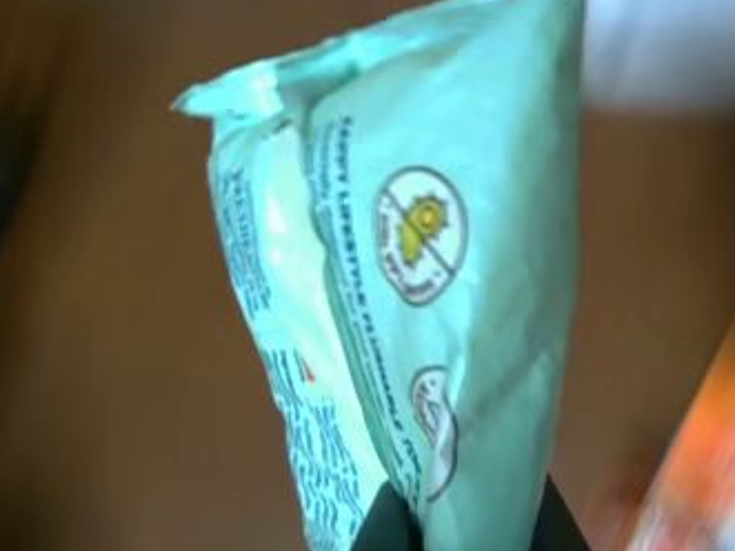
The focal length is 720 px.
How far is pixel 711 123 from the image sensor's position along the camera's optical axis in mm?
303

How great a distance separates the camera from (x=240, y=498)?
0.35m

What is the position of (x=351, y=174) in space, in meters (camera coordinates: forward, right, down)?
(0.085, -0.002, -0.012)

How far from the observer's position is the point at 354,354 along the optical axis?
3.47 inches

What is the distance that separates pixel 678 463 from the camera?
27.1 centimetres

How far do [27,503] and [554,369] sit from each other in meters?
0.41

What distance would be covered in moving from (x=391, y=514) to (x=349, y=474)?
0.073 ft

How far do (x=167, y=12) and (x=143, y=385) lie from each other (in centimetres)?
24.6

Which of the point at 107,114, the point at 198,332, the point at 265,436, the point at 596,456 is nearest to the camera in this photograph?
the point at 596,456

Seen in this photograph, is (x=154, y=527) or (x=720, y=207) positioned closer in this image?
(x=720, y=207)

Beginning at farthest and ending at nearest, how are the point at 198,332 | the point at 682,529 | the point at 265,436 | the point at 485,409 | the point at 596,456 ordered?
the point at 198,332 → the point at 265,436 → the point at 596,456 → the point at 682,529 → the point at 485,409

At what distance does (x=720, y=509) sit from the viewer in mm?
260

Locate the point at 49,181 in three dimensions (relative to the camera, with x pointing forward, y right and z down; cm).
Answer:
(48.5, -20.1, -6.0)

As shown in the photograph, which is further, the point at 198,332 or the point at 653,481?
the point at 198,332

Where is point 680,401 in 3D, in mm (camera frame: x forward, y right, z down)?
(277, 126, 51)

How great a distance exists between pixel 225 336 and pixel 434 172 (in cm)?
32.2

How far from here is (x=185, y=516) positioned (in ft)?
1.20

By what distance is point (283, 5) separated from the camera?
1.449 feet

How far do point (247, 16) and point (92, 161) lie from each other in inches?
5.24

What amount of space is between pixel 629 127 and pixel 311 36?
0.20 m

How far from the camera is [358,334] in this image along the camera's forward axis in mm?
86

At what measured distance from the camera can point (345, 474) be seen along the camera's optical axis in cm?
10.2

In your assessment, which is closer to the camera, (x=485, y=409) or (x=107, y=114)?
(x=485, y=409)
